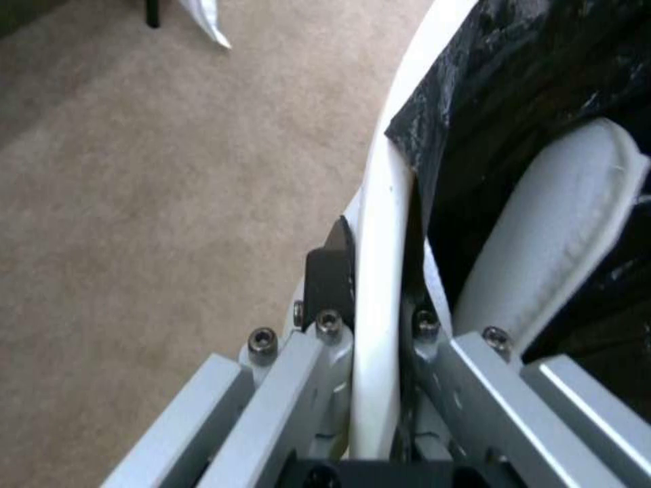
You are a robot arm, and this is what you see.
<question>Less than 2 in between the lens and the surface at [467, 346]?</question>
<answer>nope</answer>
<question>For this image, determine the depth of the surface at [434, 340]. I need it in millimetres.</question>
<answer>Looks like 91 mm.</answer>
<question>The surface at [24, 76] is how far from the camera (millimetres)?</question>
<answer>512 mm, roughly.</answer>
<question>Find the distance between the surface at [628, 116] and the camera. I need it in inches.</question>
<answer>Roughly 6.6 in from the viewpoint.</answer>
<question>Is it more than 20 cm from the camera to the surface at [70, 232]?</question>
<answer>yep</answer>
